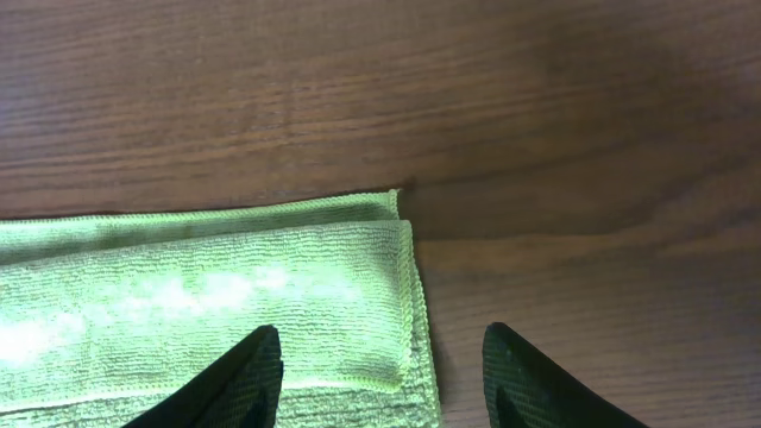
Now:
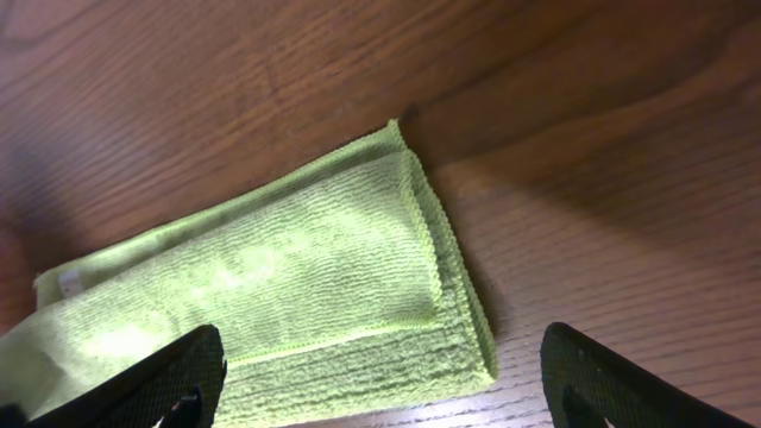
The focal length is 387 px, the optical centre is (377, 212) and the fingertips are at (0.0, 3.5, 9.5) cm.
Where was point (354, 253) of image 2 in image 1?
[327, 302]
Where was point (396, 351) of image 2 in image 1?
[352, 401]
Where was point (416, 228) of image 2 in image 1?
[401, 297]
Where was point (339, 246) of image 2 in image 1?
[314, 292]
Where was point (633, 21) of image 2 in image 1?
[598, 175]
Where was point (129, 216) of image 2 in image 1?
[64, 193]
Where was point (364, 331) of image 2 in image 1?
[317, 381]
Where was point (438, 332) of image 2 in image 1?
[398, 390]
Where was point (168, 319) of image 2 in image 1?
[81, 324]
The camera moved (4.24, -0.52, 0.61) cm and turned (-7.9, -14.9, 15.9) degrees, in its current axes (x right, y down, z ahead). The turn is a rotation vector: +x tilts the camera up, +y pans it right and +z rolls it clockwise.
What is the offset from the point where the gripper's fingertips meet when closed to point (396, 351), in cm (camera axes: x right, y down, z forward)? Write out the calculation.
Same point in image 1: (352, 401)
Lens distortion: small
Corrected for the turn = (352, 401) rotated by (7.9, 14.9, -15.9) degrees = (496, 330)
Disparity in x = 496 - 396 = 100 px
Pixels from centre = 496 - 377 = 119 px
Depth = (focal length * move right - pixels from centre * move ahead) / disparity = (387 * 4.24 - 119 * 0.61) / 100 = (1640.88 - 72.59) / 100 = 1568.29 / 100 = 15.7 cm
Right of the camera = (x - centre x) * depth / focal length = (396 - 377) * 15.7 / 387 = 0.8 cm
Down from the camera = (y - centre y) * depth / focal length = (351 - 212) * 15.7 / 387 = 5.6 cm
From the fingertips = (right, down, depth) - fingertips = (0.8, 5.6, 15.7) - (0.0, 3.5, 9.5) = (0.8, 2.1, 6.2) cm
Would closing now pinch that exact spot? no
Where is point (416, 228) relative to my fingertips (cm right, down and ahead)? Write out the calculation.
Same point in image 1: (401, 297)
Lens distortion: small
Corrected for the turn = (401, 297) rotated by (7.9, 14.9, -15.9) degrees = (520, 222)
Disparity in x = 520 - 416 = 104 px
Pixels from centre = 520 - 377 = 143 px
Depth = (focal length * move right - pixels from centre * move ahead) / disparity = (387 * 4.24 - 143 * 0.61) / 104 = (1640.88 - 87.23) / 104 = 1553.65 / 104 = 14.9 cm
Right of the camera = (x - centre x) * depth / focal length = (416 - 377) * 14.9 / 387 = 1.5 cm
Down from the camera = (y - centre y) * depth / focal length = (228 - 212) * 14.9 / 387 = 0.6 cm
From the fingertips = (right, down, depth) - fingertips = (1.5, 0.6, 14.9) - (0.0, 3.5, 9.5) = (1.5, -2.9, 5.4) cm
Would closing now pinch that exact spot? no
